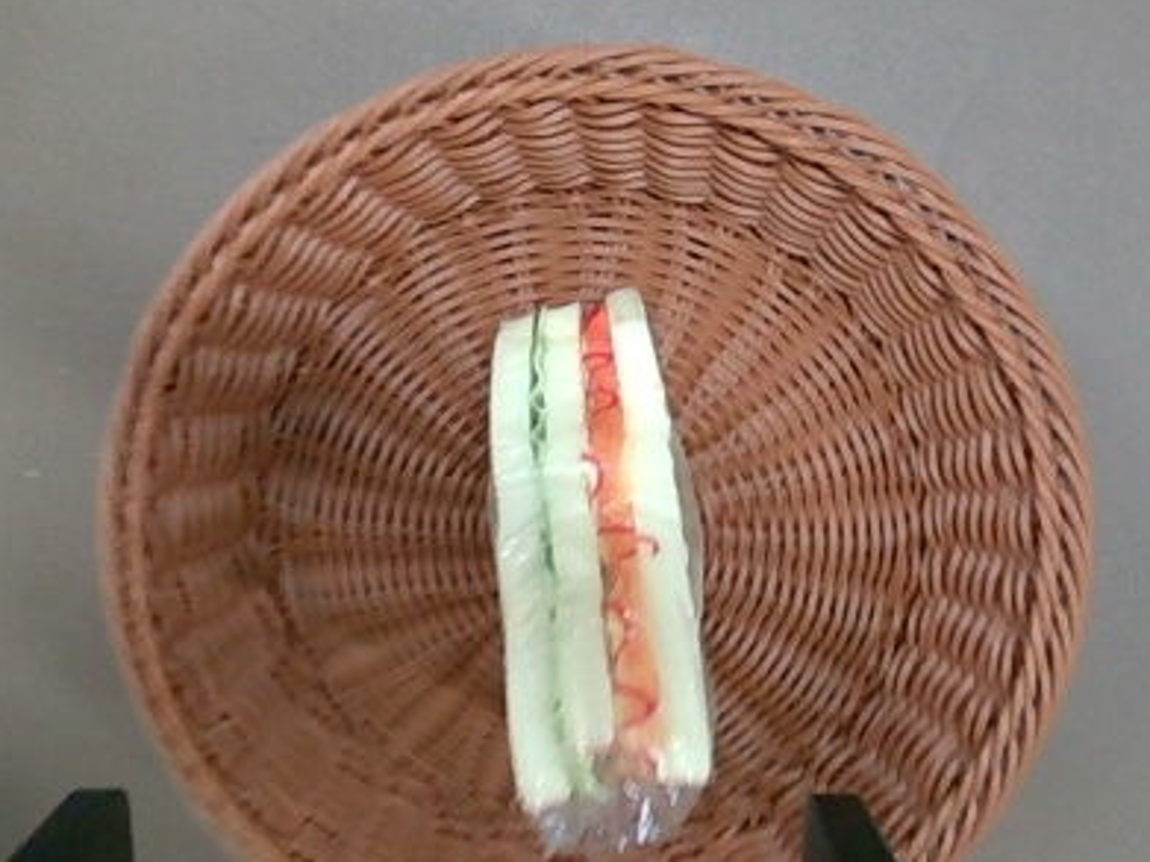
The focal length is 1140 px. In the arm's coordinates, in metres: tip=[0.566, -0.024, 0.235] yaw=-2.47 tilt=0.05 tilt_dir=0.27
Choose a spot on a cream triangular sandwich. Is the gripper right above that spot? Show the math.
Cream triangular sandwich: pixel (601, 578)
Spot straight below the gripper: (536, 573)
Gap right in the picture ≈ 0.017 m
Gap up in the picture ≈ -0.001 m
Picture right, in the arm's axes = (cos(yaw), sin(yaw)) = (cos(-2.47), sin(-2.47)) = (-0.783, -0.622)
Picture up, in the arm's axes = (-sin(yaw), cos(yaw)) = (0.622, -0.783)
Move = gap right × picture right + gap up × picture up = 0.017 × (-0.783, -0.622) + (-0.001) × (0.622, -0.783) = (-0.014, -0.010) m
Target = tip + move = (0.566, -0.024) + (-0.014, -0.010) = (0.552, -0.034) m
Length of the move = √((-0.014)² + (-0.010)²) = 0.017 m
Lined up (within 0.02 m)? 0.017 < 0.02, so yes
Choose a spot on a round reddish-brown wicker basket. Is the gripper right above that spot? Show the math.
Round reddish-brown wicker basket: pixel (904, 357)
Spot straight below the gripper: (536, 573)
Gap right in the picture ≈ 0.112 m
Gap up in the picture ≈ 0.049 m
Picture right, in the arm's axes = (cos(yaw), sin(yaw)) = (cos(-2.47), sin(-2.47)) = (-0.783, -0.622)
Picture up, in the arm's axes = (-sin(yaw), cos(yaw)) = (0.622, -0.783)
Move = gap right × picture right + gap up × picture up = 0.112 × (-0.783, -0.622) + 0.049 × (0.622, -0.783) = (-0.057, -0.108) m
Target = tip + move = (0.566, -0.024) + (-0.057, -0.108) = (0.509, -0.132) m
Length of the move = √((-0.057)² + (-0.108)²) = 0.122 m
Lined up (within 0.02 m)? 0.122 ≥ 0.02, so no
